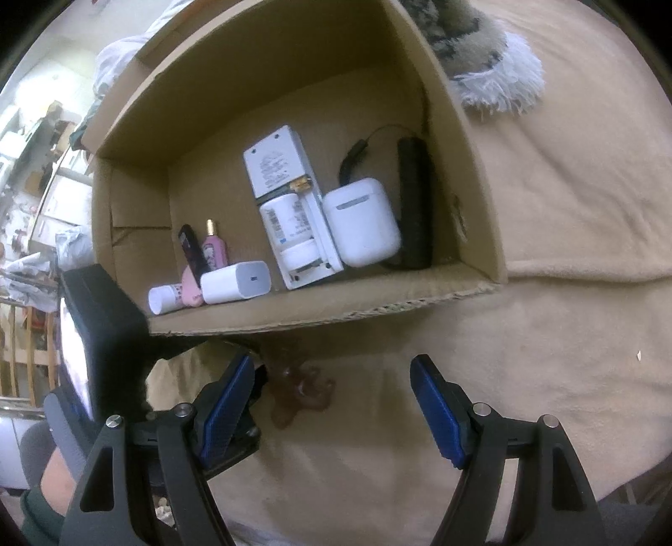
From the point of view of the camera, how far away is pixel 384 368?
0.160 metres

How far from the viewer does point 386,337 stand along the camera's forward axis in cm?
16.3

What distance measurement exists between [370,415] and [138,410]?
139mm

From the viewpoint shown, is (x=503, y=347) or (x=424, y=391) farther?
(x=503, y=347)

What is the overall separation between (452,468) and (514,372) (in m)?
0.074

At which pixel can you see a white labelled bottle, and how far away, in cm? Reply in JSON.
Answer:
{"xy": [289, 231], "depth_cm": 15.5}

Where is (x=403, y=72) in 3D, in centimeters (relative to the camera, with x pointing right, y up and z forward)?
(4.9, 15.5, 13.0)

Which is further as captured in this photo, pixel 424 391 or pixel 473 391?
pixel 473 391

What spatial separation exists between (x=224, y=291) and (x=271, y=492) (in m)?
0.178

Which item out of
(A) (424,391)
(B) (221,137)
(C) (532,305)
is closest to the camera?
(A) (424,391)

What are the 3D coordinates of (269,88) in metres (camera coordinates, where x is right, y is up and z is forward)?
(-0.055, 0.170, 0.165)

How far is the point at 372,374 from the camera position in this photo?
0.162 meters

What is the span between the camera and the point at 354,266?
0.550 ft

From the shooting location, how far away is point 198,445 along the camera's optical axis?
59 millimetres

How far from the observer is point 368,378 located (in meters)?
0.163

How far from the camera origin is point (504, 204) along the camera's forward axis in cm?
14.2

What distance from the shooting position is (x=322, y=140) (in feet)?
0.580

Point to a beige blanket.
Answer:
[566, 294]

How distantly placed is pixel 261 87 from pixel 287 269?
158 mm
